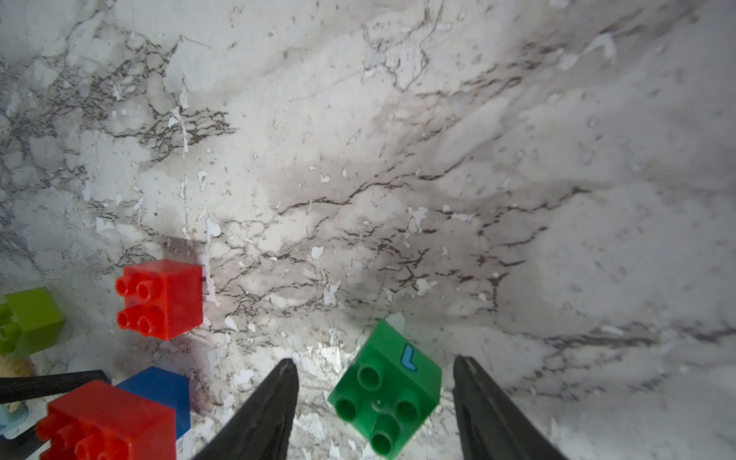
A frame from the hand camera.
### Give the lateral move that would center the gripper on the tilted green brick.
Right by 0.2 inches

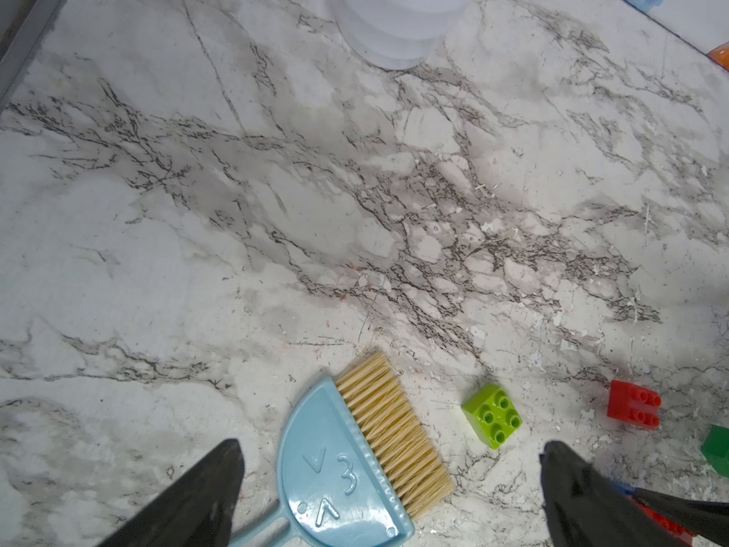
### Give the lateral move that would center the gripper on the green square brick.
Right by 12.6 inches

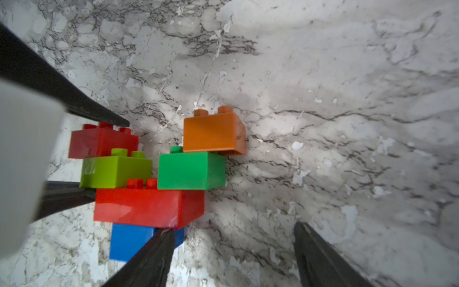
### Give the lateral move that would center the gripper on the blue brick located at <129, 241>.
Left by 2.4 inches

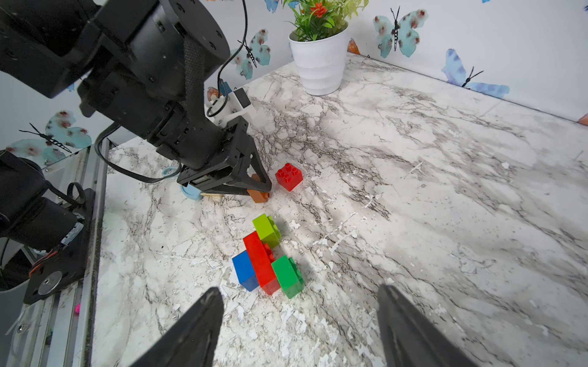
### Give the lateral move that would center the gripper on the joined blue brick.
Left by 2.3 inches

